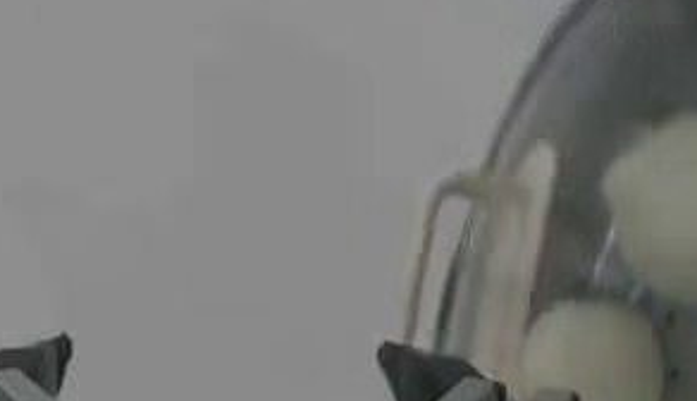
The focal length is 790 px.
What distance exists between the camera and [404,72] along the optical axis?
1.968 ft

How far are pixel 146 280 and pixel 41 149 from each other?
12.9cm

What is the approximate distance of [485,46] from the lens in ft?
2.001

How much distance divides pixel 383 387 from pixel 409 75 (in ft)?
0.777

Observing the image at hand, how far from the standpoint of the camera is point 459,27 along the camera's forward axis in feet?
1.985

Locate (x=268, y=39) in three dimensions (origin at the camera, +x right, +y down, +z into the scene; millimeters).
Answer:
(-60, -119, 578)

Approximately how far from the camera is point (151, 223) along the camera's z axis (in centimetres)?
58.2

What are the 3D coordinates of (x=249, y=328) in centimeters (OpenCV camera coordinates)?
(-7.8, 9.8, 60.7)

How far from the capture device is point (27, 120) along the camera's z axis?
565mm

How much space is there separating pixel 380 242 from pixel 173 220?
0.161m

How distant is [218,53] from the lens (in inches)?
22.53

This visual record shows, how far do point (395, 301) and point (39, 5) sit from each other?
355mm

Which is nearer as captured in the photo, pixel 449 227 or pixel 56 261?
pixel 56 261

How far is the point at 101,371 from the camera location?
588 millimetres

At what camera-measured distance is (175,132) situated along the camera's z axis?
57.5 cm

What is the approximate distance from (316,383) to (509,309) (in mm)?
237

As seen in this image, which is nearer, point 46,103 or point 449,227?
point 46,103

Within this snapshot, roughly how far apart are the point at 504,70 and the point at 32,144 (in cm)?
36.2

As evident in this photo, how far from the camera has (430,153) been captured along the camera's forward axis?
620mm

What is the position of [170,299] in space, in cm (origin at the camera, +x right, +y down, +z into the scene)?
(-13.7, 7.6, 59.6)
